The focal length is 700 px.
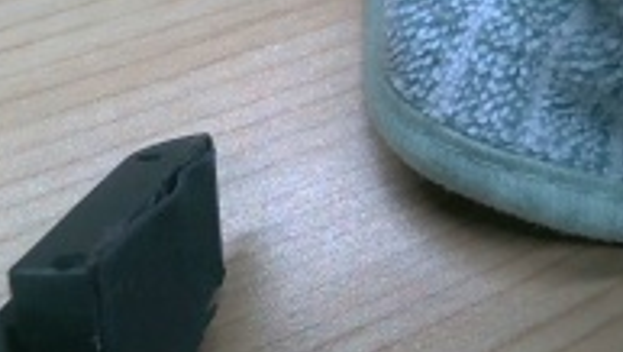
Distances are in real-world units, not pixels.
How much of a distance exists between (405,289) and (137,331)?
1.68 inches

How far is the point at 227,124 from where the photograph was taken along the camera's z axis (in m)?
0.12

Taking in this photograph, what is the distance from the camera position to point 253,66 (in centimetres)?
12.4

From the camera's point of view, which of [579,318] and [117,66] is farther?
[117,66]

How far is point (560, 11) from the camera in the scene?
9.4 centimetres

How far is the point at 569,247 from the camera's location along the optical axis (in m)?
0.10

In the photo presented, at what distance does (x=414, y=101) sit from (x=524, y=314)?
35 millimetres

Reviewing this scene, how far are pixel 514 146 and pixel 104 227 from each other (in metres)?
0.06

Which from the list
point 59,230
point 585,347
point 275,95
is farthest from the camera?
point 275,95

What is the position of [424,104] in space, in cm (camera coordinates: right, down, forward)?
(1.7, -1.0, 10.2)

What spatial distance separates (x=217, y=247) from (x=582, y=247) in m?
0.05

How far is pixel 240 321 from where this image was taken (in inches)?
4.08

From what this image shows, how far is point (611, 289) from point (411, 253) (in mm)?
30

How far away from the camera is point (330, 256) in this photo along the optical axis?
106 mm

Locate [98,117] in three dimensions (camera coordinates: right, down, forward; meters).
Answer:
(-0.035, -0.010, 0.122)

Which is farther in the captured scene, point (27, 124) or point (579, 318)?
point (27, 124)

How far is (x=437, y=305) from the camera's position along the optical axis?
4.00 inches

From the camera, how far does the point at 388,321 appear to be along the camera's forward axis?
10.1 cm

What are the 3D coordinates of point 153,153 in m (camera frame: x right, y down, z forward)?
(-0.019, -0.003, 0.090)

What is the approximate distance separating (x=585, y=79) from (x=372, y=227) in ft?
0.13

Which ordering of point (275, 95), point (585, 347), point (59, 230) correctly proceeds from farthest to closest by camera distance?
1. point (275, 95)
2. point (585, 347)
3. point (59, 230)

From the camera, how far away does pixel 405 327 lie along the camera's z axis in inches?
3.96

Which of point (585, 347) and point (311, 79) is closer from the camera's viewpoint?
point (585, 347)
